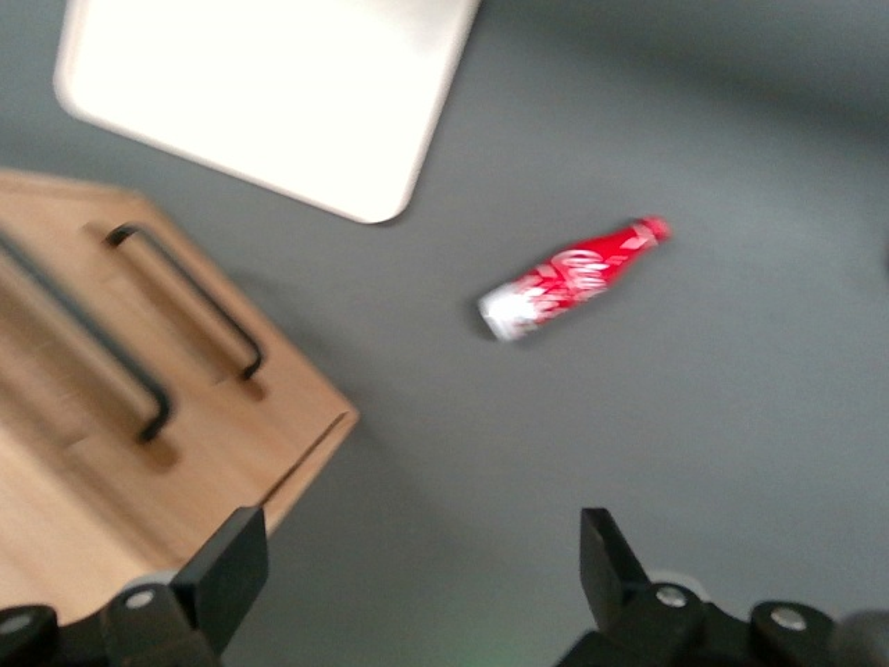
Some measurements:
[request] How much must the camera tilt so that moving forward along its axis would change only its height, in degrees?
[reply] 12
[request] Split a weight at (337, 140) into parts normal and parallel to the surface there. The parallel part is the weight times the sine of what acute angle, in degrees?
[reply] 1
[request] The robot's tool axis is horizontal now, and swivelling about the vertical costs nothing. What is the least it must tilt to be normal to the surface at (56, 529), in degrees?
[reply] 85
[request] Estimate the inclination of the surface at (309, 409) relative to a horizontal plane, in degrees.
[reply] 90
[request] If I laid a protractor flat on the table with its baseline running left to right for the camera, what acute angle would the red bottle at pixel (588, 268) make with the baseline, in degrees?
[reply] 29
